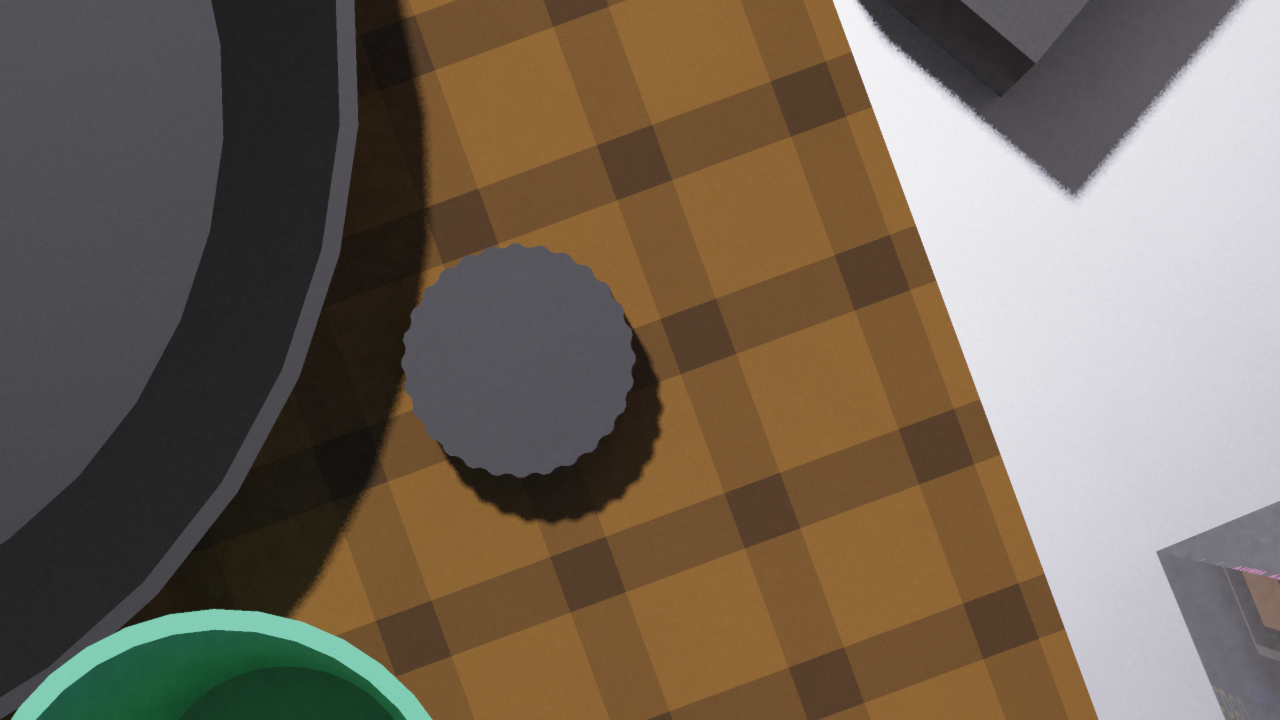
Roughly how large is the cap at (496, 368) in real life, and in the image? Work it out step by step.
Real size ≈ 3.8 cm
Edge pixels: (412, 401), (624, 320)
Size in the image = √((624 - 412)² + (401 - 320)²) = 227 px
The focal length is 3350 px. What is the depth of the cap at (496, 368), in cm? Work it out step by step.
Depth = focal length · real size / size in the image = 3350 · 3.8 / 227 = 56.1 cm
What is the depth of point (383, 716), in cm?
57.8
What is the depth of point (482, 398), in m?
0.561
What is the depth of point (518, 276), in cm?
56.1
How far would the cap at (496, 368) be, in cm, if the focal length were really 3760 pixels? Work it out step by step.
Depth = focal length · real size / size in the image = 3760 · 3.8 / 227 = 62.9 cm
